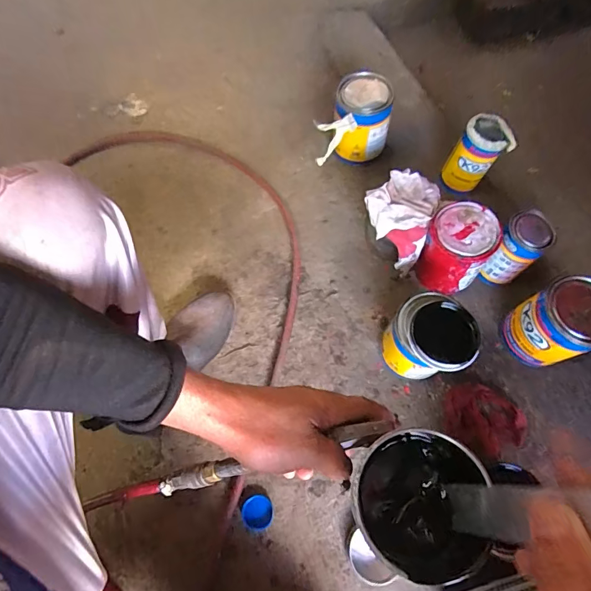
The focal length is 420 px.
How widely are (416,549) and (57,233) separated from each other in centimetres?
32.0

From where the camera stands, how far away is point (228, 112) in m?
0.927

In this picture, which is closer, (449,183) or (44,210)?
(44,210)

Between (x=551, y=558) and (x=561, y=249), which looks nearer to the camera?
(x=551, y=558)

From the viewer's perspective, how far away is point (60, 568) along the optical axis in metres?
0.332

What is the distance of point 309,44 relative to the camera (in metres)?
1.023

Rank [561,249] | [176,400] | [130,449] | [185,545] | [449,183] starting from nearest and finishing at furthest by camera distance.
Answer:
1. [176,400]
2. [185,545]
3. [130,449]
4. [449,183]
5. [561,249]

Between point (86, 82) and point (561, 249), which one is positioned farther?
point (86, 82)

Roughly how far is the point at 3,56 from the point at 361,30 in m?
0.918

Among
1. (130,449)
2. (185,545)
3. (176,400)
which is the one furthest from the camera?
(130,449)

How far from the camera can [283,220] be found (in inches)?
31.61

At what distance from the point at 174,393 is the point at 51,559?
19.9 centimetres

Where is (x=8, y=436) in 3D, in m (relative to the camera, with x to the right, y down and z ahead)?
(-0.213, 0.105, 0.309)

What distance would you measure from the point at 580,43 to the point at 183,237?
1103 mm

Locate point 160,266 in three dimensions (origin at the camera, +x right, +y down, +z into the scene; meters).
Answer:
(-0.251, -0.054, 0.773)

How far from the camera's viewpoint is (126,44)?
109.6 cm

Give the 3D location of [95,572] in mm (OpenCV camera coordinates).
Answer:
(-168, 233, 349)

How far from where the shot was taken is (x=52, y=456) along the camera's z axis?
330 millimetres

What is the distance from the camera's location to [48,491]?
329 millimetres

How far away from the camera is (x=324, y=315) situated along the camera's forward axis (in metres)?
0.732

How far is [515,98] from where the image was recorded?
1116 mm

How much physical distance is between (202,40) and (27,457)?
1099 mm

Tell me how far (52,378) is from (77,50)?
1153 mm
